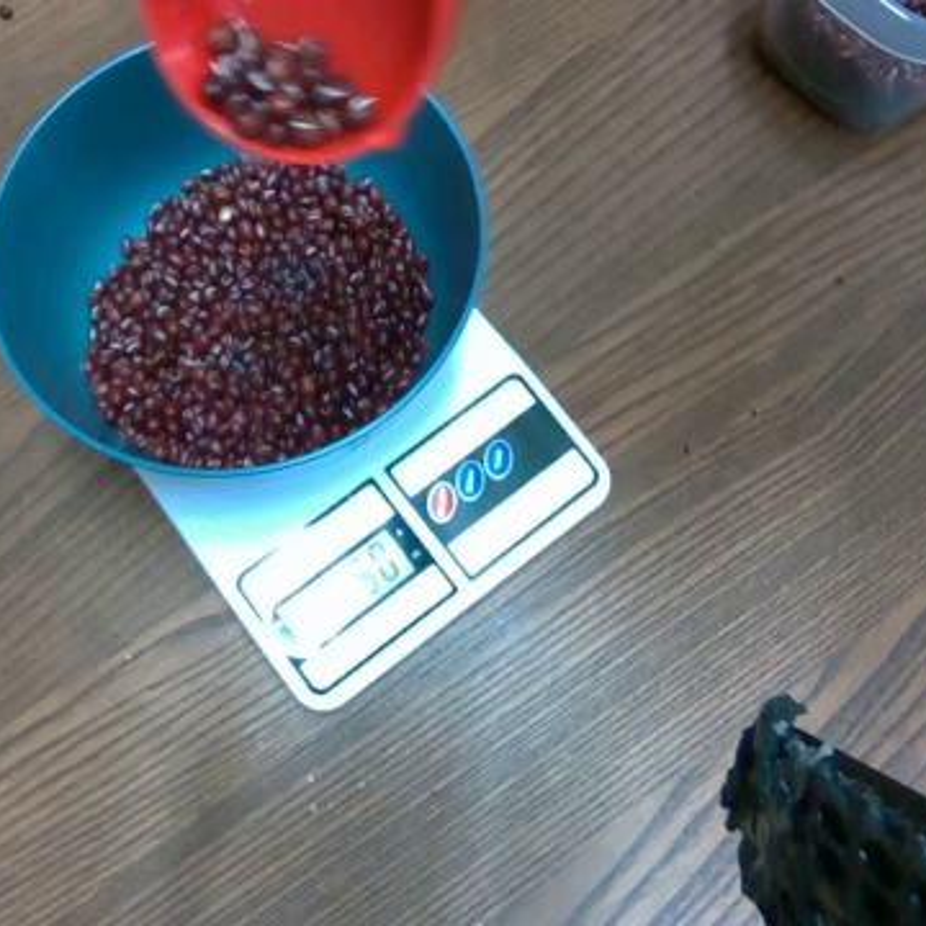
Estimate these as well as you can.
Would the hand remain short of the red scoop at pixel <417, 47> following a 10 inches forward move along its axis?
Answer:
no
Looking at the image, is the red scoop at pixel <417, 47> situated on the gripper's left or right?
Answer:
right
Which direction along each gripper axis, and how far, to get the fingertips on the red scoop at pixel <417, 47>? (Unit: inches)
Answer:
0.6 inches right, 2.9 inches up, 4.5 inches forward
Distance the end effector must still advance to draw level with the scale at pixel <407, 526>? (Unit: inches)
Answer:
8.5 inches
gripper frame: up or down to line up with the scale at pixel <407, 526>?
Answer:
down
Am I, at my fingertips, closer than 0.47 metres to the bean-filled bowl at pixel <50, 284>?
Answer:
yes
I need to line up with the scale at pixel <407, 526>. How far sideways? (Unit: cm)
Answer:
2.4 centimetres right
